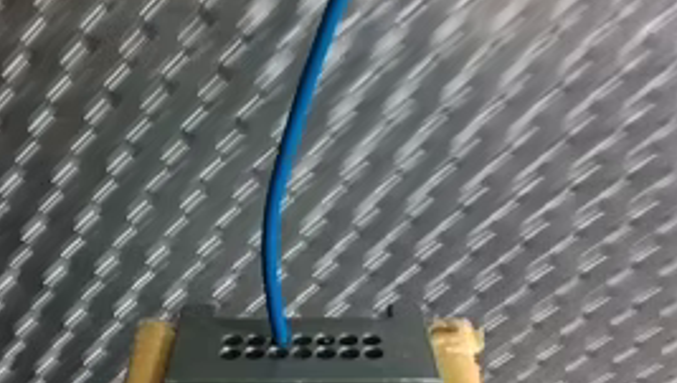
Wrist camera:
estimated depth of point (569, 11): 26 cm
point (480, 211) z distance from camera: 29 cm
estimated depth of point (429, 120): 27 cm
